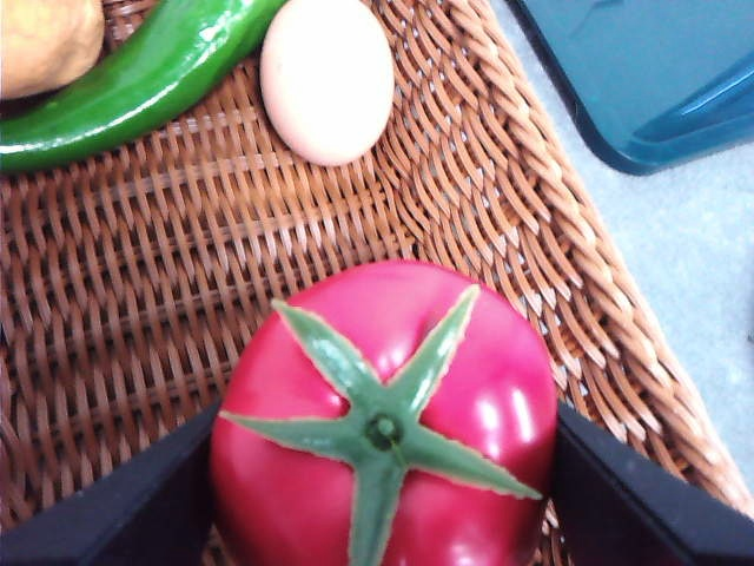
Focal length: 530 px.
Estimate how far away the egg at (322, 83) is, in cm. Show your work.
Physical span ≈ 4.3 cm
Edges: (260, 83), (394, 83)
Span in pixels = 394 − 260 = 134 px
Distance = focal length × physical span / span in pixels = 530 × 4.3 / 134 = 17.0 cm
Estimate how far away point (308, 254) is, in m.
0.19
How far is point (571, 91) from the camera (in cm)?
24.1
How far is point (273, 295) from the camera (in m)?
0.18
